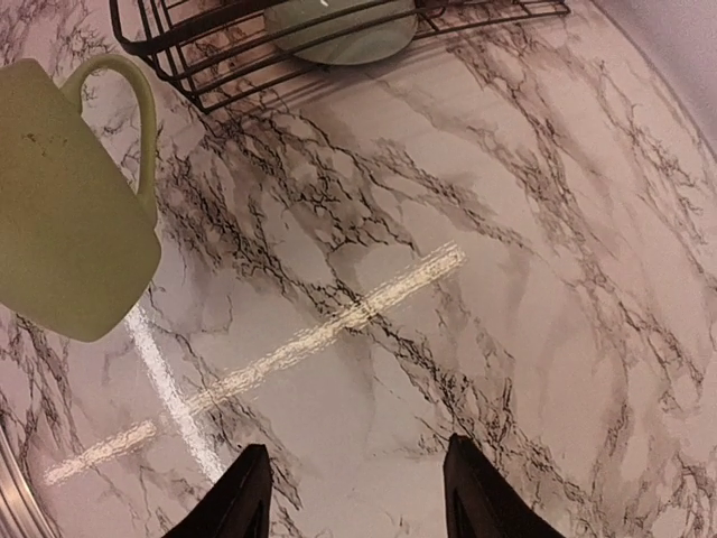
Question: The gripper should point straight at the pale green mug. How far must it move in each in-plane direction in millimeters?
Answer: left: 97 millimeters / up: 41 millimeters

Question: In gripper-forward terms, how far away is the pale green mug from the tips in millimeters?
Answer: 42 millimeters

